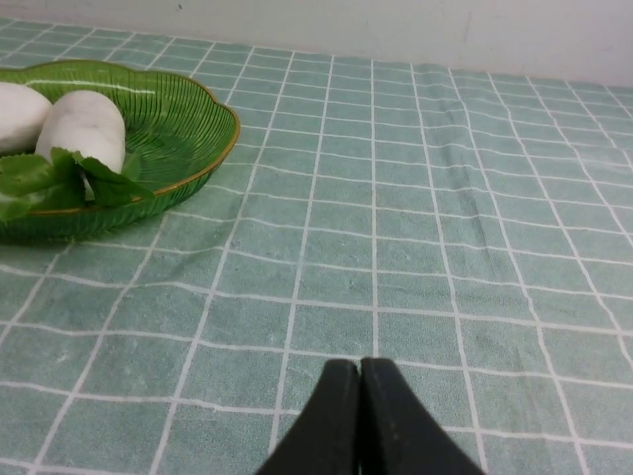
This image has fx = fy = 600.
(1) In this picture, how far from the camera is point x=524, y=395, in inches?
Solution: ~12.1 inches
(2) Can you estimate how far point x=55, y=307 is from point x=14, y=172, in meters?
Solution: ~0.078 meters
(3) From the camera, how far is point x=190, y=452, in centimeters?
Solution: ~26.6 centimeters
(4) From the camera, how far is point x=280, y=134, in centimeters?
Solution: ~54.1 centimeters
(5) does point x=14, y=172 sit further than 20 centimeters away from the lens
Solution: Yes
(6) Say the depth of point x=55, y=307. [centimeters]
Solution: ~33.4 centimeters
